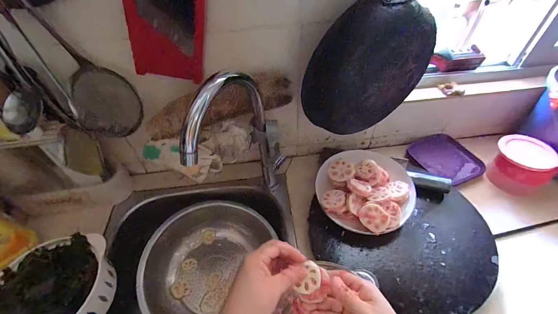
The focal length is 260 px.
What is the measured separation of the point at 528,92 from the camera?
0.612 metres

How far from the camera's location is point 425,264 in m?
0.457

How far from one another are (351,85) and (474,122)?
0.455 meters

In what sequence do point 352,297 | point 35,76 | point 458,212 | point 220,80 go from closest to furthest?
point 352,297
point 220,80
point 35,76
point 458,212

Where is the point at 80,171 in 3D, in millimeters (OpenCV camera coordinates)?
(-428, 31, 554)

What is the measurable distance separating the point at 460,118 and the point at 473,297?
46.5cm

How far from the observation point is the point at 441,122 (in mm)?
706

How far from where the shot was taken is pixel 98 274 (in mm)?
432

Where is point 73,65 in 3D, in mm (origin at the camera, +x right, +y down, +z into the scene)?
(-355, -158, 444)

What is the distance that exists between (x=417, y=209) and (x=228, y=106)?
0.433m

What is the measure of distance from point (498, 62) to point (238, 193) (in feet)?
2.540

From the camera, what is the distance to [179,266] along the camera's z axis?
2.017ft

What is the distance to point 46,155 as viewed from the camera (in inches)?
20.08

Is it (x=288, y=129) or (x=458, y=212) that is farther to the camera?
(x=288, y=129)

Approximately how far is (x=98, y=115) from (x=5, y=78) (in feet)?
0.460

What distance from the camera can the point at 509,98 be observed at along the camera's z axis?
24.82 inches

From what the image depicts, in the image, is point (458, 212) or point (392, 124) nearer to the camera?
point (458, 212)

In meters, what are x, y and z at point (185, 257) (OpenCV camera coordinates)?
(-0.231, 0.248, 0.636)

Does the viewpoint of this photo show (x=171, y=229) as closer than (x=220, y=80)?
No

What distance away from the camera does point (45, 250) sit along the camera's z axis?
1.477ft

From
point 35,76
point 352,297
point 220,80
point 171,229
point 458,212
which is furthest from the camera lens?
point 171,229

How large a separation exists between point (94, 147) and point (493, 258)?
807 mm

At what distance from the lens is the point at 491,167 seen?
0.642 metres
